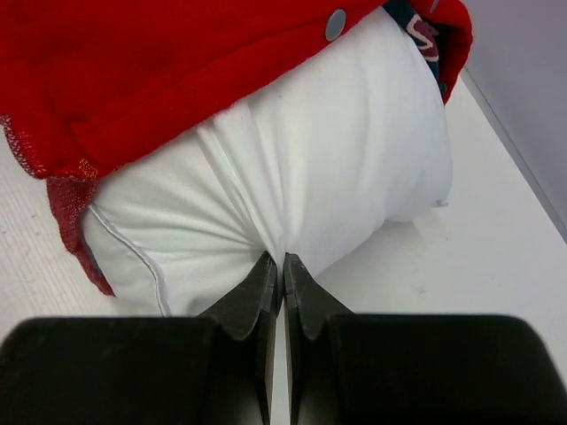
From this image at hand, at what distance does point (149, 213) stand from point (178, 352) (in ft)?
0.40

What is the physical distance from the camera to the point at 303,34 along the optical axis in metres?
0.15

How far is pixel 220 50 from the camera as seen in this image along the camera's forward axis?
13.7cm

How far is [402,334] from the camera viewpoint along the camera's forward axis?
0.105 ft

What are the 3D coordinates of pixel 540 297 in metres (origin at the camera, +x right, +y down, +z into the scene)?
(0.344, 0.109, 0.455)

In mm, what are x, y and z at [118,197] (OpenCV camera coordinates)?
(-70, -7, 149)

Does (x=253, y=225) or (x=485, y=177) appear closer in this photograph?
(x=253, y=225)

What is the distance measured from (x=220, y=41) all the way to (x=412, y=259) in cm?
34.1

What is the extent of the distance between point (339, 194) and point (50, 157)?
0.12m

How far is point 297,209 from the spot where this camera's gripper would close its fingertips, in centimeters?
2.4

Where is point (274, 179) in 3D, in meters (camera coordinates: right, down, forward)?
(-0.003, -0.015, 0.150)

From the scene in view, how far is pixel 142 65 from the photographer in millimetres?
131

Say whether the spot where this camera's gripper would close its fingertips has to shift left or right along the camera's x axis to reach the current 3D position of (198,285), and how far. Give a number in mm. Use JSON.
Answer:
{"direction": "left", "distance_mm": 36}

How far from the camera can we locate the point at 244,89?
0.14 meters

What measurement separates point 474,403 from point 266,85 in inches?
5.61

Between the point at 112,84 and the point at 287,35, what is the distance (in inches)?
2.96

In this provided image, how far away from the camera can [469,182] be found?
0.45 metres

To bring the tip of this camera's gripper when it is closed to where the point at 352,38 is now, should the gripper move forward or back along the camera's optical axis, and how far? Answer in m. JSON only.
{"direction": "forward", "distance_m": 0.034}

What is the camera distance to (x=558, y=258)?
0.48m

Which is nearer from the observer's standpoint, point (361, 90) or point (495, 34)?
point (361, 90)

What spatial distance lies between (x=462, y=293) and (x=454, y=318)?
44.2 centimetres

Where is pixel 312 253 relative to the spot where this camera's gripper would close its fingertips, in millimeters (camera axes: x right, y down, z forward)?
(15, -2, 17)

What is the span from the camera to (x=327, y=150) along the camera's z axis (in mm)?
169

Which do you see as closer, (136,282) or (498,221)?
(136,282)

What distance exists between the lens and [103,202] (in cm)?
15.1
